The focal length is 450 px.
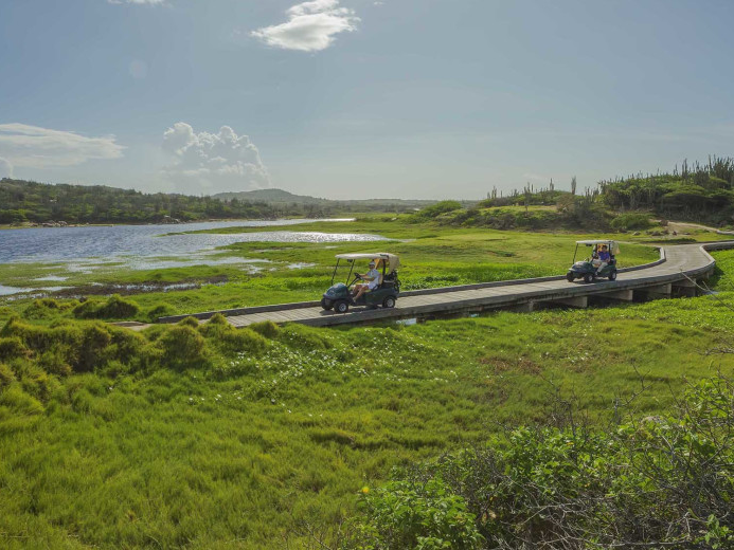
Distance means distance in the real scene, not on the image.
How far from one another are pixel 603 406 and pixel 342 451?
21.5ft

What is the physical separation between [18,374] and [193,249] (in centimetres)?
6408

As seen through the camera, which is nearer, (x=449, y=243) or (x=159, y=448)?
(x=159, y=448)

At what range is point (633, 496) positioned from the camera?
3885 mm

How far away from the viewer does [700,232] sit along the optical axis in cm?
7013

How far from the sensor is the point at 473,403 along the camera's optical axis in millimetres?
11216

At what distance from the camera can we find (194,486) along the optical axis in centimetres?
738

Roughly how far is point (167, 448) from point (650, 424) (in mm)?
7820

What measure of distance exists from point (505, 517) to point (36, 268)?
5689 cm

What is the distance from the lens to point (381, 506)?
17.2 ft

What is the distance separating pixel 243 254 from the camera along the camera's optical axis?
6252 cm

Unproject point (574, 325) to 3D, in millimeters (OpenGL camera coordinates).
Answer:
(9210, -2238, -19905)

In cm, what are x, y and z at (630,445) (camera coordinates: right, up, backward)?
(267, -174, -454)

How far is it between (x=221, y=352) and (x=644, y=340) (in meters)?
14.8

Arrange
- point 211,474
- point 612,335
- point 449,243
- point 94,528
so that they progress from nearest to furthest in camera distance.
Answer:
point 94,528, point 211,474, point 612,335, point 449,243

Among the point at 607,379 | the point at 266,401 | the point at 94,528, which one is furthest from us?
the point at 607,379

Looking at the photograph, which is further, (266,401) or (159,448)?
(266,401)

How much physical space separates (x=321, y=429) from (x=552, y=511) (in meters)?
5.49

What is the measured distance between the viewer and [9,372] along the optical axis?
9.72 metres

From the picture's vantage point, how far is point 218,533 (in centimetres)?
627

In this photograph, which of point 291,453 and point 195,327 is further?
point 195,327

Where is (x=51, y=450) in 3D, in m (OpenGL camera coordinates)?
(-5.46, -3.04, -7.92)

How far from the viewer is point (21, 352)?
10697mm
